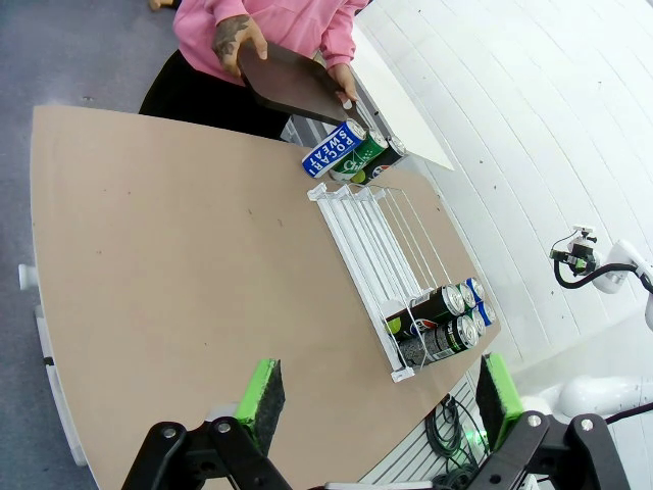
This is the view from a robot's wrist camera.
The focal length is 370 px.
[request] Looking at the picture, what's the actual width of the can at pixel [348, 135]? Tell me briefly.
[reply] About 0.049 m.
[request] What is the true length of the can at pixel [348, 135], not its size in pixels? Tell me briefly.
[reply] I'd guess 0.141 m.
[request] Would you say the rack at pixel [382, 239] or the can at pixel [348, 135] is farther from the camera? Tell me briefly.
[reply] The rack is deeper.
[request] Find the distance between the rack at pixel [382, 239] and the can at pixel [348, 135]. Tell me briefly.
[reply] It's about 0.247 m.
